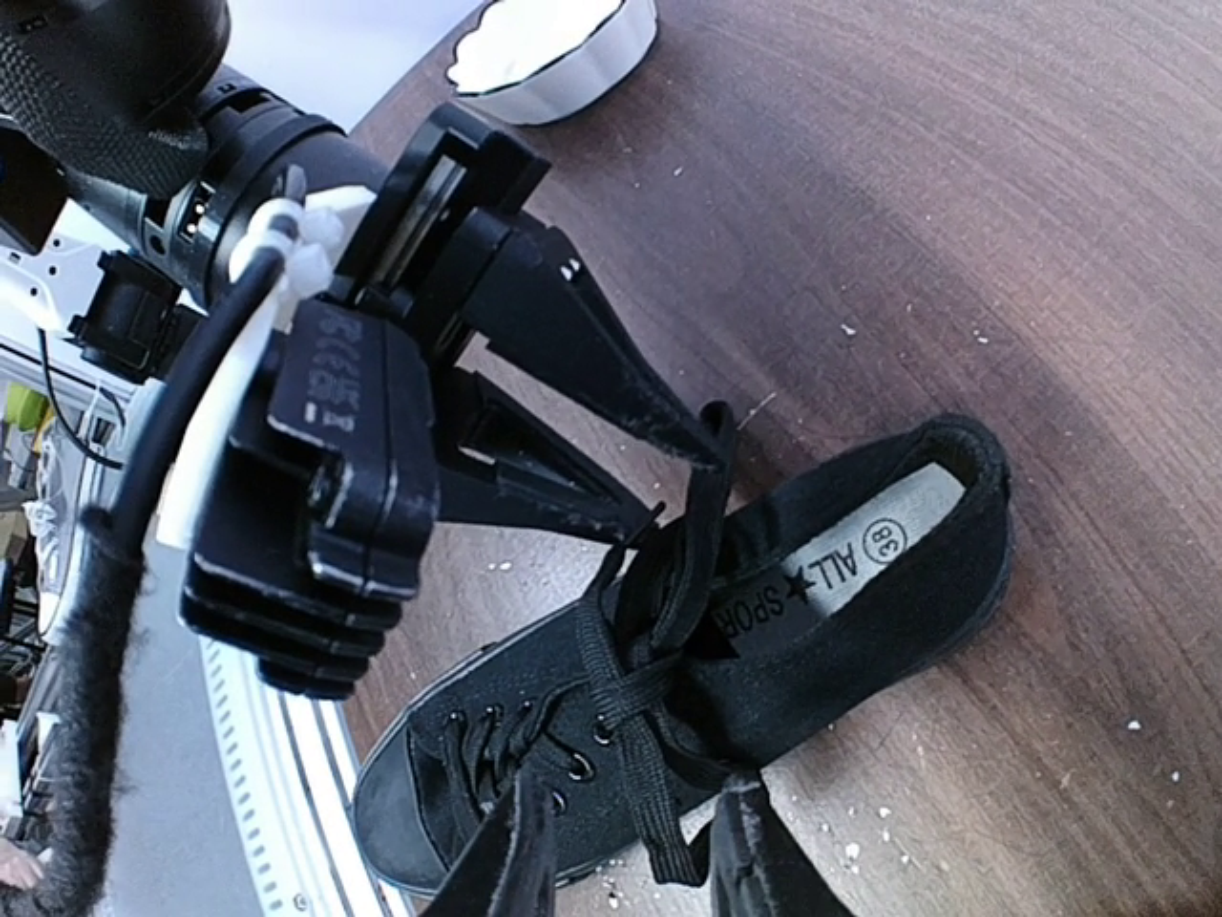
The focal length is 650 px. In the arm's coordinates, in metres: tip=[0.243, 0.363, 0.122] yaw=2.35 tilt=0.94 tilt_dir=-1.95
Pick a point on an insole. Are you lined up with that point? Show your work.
Insole: at (766, 612)
Where the gripper would land if it went straight down: (803, 757)
Error right in the picture ≈ 0.002 m
Error up in the picture ≈ 0.042 m
Picture right, in the arm's axes = (cos(yaw), sin(yaw)) = (cos(2.35), sin(2.35)) = (-0.703, 0.711)
Picture up, in the arm's axes = (-sin(yaw), cos(yaw)) = (-0.711, -0.703)
Move = error right × picture right + error up × picture up = 0.002 × (-0.703, 0.711) + 0.042 × (-0.711, -0.703) = (-0.031, -0.028) m
Target = tip + move = (0.243, 0.363) + (-0.031, -0.028) = (0.212, 0.335) m
Length of the move = √((-0.031)² + (-0.028)²) = 0.042 m
Lined up (within 0.02 m)? 0.042 ≥ 0.02, so no
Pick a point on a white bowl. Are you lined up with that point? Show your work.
White bowl: at (524, 67)
Where the gripper would land if it went straight down: (803, 757)
Error right in the picture ≈ -0.091 m
Error up in the picture ≈ 0.342 m
Picture right, in the arm's axes = (cos(yaw), sin(yaw)) = (cos(2.35), sin(2.35)) = (-0.703, 0.711)
Picture up, in the arm's axes = (-sin(yaw), cos(yaw)) = (-0.711, -0.703)
Move = error right × picture right + error up × picture up = -0.091 × (-0.703, 0.711) + 0.342 × (-0.711, -0.703) = (-0.179, -0.305) m
Target = tip + move = (0.243, 0.363) + (-0.179, -0.305) = (0.064, 0.058) m
Length of the move = √((-0.179)² + (-0.305)²) = 0.354 m
Lined up (within 0.02 m)? 0.354 ≥ 0.02, so no
